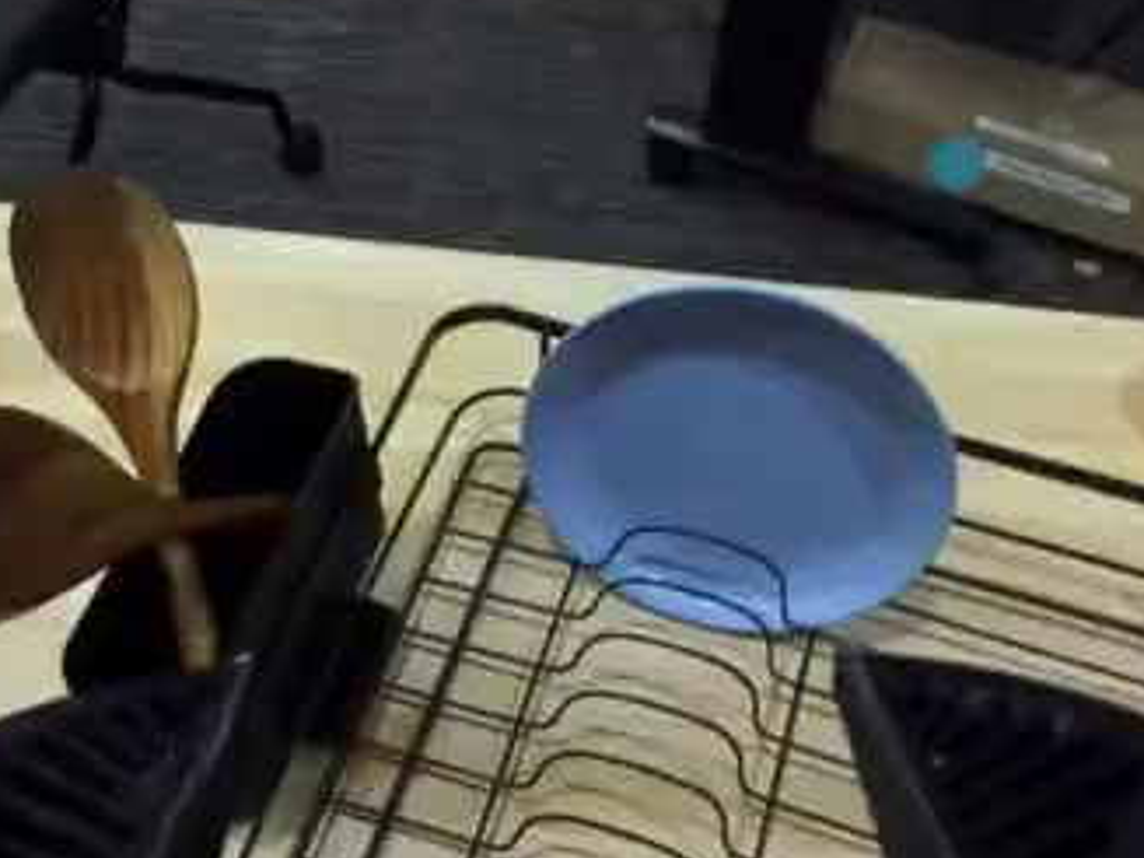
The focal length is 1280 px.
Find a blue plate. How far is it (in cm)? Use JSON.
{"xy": [736, 436], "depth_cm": 52.9}
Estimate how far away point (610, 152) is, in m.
2.066
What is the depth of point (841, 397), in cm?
50.0
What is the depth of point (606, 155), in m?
2.061
